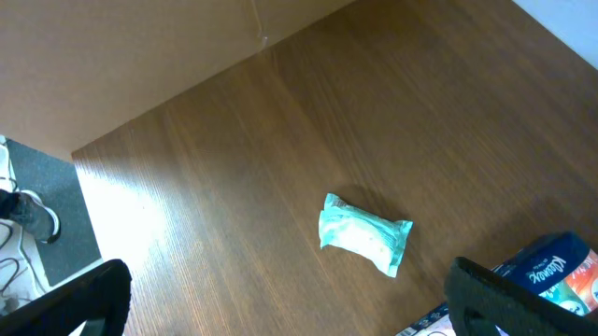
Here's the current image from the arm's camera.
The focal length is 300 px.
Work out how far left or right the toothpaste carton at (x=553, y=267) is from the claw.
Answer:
Right 28.1 centimetres
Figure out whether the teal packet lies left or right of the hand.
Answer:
Right
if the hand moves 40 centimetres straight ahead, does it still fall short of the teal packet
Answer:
No
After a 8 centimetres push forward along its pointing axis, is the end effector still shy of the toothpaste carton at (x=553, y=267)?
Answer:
Yes
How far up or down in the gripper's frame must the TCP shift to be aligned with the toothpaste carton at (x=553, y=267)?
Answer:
Down 17.2 centimetres
